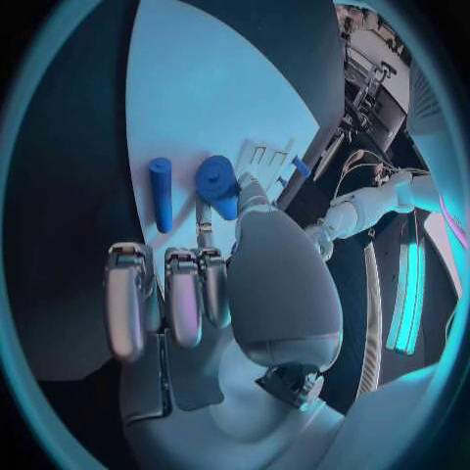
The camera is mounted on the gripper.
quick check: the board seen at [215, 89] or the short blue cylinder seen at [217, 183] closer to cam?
board
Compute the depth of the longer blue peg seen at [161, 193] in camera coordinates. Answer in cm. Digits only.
7.6
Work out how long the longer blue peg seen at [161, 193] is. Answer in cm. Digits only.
4.7
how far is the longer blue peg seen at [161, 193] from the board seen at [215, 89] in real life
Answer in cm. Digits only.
6.7
